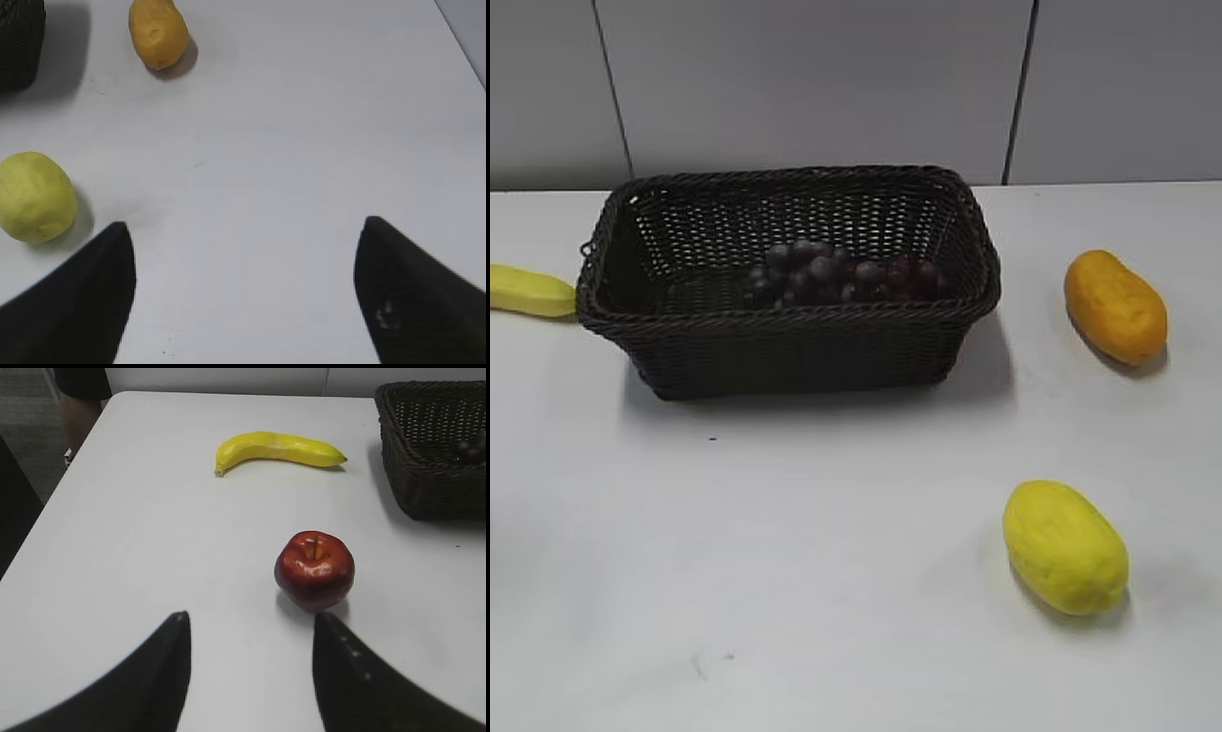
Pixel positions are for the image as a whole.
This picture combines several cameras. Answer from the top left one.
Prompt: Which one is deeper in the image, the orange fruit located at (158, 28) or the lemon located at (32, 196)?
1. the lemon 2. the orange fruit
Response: 2.

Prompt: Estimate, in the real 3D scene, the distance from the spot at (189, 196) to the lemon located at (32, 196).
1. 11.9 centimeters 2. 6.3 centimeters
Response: 1.

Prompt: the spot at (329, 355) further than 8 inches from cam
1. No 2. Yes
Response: 2.

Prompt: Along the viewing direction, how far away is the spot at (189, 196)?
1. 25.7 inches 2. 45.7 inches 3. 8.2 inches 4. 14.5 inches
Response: 4.

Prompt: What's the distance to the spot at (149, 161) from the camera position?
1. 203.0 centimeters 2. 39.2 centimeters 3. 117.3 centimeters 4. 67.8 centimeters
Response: 2.

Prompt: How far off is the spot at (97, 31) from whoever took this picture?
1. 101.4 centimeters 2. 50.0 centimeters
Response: 2.

